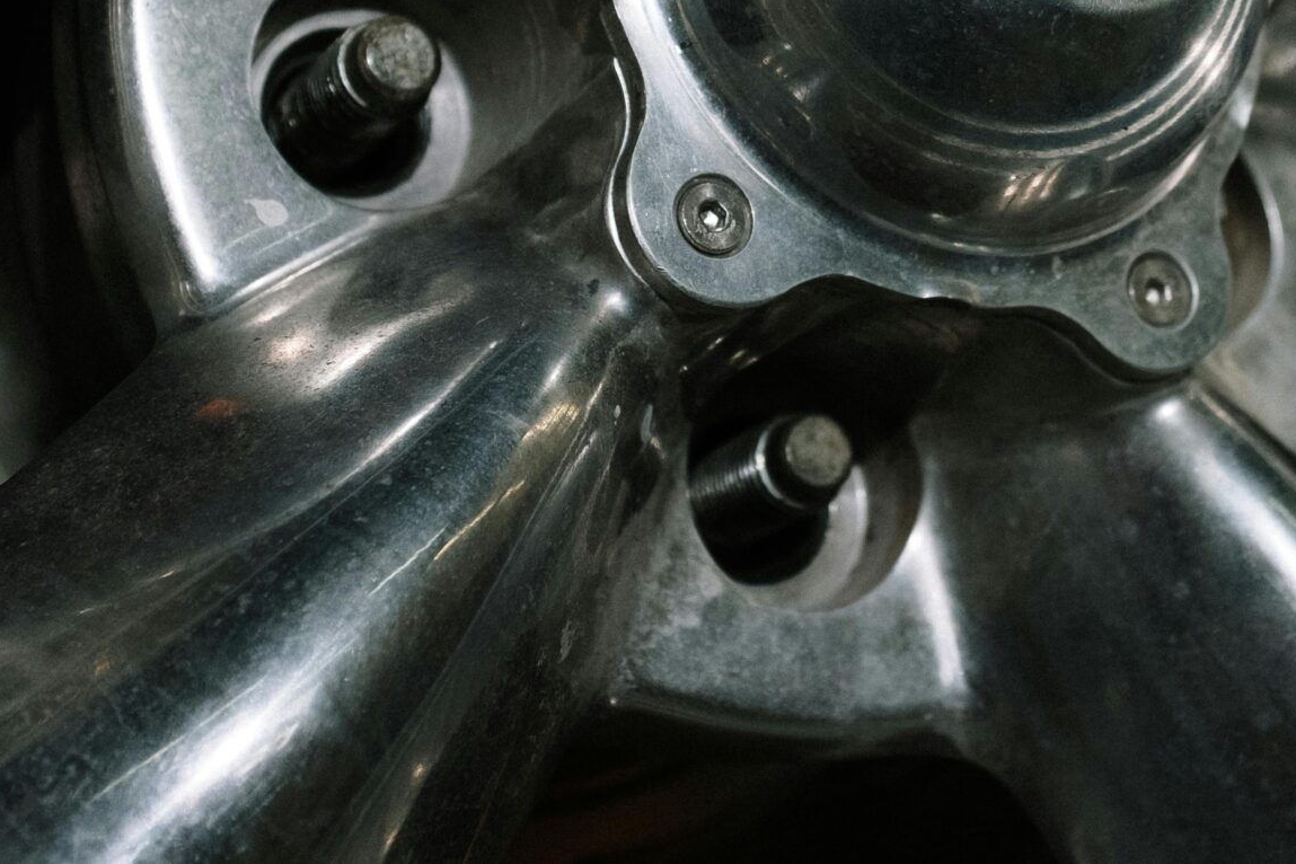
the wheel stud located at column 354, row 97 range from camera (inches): 17
